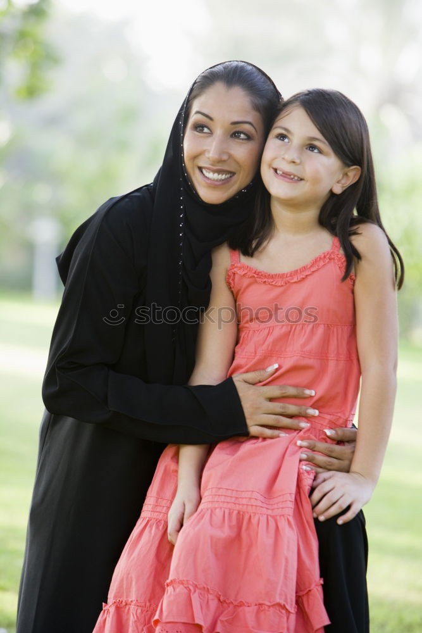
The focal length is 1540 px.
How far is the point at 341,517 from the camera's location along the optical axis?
4.41 meters

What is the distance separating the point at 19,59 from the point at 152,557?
11.4 metres

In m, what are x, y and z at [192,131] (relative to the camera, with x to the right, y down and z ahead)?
(-0.06, -0.62, 5.20)

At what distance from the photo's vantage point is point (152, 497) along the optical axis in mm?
4793

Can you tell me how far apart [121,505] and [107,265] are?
78cm

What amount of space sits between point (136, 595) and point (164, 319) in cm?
98

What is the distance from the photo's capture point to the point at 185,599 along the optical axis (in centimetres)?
400

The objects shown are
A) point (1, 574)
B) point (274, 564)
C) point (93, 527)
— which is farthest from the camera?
point (1, 574)

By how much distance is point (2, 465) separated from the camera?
561 inches

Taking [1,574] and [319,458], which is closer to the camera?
[319,458]

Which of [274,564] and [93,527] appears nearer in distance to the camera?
[274,564]

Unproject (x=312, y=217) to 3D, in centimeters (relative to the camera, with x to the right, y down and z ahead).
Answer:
(33, -33, 509)

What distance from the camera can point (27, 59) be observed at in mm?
15164

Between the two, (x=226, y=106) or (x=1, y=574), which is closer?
(x=226, y=106)

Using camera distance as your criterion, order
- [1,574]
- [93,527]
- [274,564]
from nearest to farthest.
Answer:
[274,564] < [93,527] < [1,574]

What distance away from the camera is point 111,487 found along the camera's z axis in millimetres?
4973

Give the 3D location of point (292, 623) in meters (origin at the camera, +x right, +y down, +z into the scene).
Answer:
(0.21, 0.80, 4.04)

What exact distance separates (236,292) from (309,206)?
14.7 inches

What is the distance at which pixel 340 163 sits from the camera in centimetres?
498

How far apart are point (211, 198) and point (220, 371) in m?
0.58

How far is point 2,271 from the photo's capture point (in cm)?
6391

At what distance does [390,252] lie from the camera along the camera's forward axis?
4.86m

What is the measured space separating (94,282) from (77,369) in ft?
0.92
